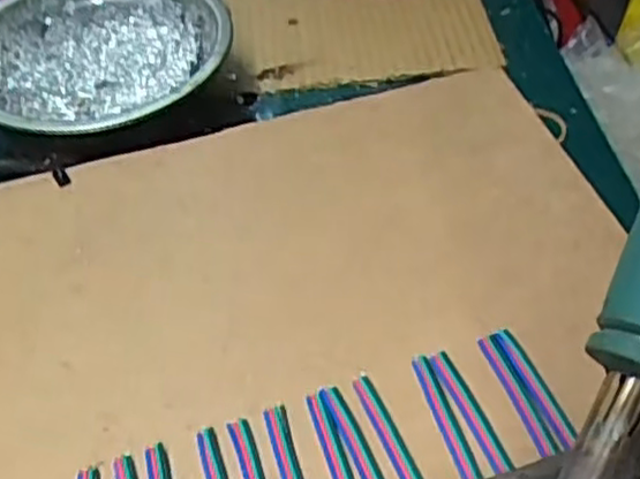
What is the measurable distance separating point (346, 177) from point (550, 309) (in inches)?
4.10

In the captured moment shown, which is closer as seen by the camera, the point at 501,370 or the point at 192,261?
the point at 501,370

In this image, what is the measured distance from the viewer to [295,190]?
1.089 ft

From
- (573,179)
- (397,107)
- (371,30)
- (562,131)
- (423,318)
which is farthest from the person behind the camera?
(371,30)

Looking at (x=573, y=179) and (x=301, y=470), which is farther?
(x=573, y=179)

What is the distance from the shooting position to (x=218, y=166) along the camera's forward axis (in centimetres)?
33.7

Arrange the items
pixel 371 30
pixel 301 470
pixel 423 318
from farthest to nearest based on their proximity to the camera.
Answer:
1. pixel 371 30
2. pixel 423 318
3. pixel 301 470

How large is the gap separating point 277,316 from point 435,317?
0.056 metres

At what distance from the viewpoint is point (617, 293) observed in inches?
7.24

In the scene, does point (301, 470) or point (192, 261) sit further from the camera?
point (192, 261)

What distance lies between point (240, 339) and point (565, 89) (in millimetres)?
241

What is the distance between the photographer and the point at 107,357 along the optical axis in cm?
27.9

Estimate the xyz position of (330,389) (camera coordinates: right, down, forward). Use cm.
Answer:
(0.4, 4.8, 25.7)

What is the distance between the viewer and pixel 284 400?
0.261m

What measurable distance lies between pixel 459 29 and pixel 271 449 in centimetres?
28.6

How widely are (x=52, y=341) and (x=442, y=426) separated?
0.135 m

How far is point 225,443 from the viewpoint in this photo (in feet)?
0.824

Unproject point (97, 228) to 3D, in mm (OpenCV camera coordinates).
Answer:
(-84, -4, 319)

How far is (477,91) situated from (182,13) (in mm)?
164

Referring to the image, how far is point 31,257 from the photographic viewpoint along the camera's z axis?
313 millimetres

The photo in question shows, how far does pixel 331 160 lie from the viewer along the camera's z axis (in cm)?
34.1

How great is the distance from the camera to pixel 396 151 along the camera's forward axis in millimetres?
339

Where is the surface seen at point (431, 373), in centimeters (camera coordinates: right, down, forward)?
(3.6, 4.3, 26.0)
